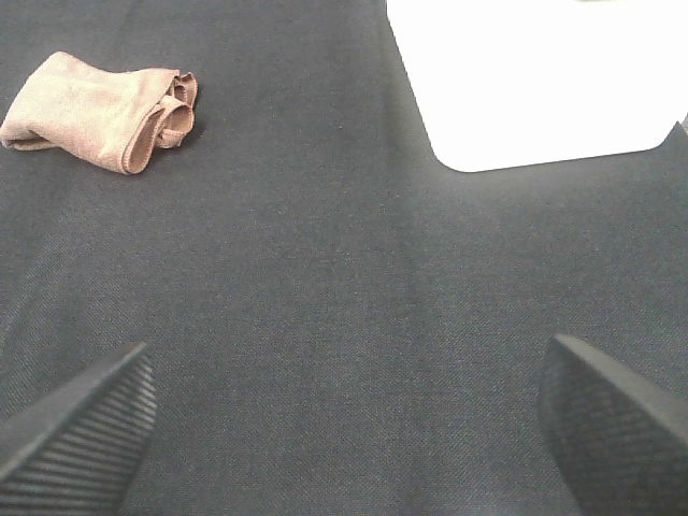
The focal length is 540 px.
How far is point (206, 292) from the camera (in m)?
0.40
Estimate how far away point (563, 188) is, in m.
0.44
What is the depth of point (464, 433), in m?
0.33
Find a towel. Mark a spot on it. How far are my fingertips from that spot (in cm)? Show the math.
Where the fingertips would meet: at (345, 379), depth ≈ 12.0 cm
Towel: at (109, 117), depth ≈ 48.3 cm
Ahead = object depth - fingertip depth = 48.3 - 12.0 = 36.3 cm
Right of the fingertips ≈ -21.0 cm
Down from the fingertips ≈ -14.0 cm
Distance = √(ahead² + right² + down²) = √(36.3² + (-21.0)² + (-14.0)²) = 44.2 cm
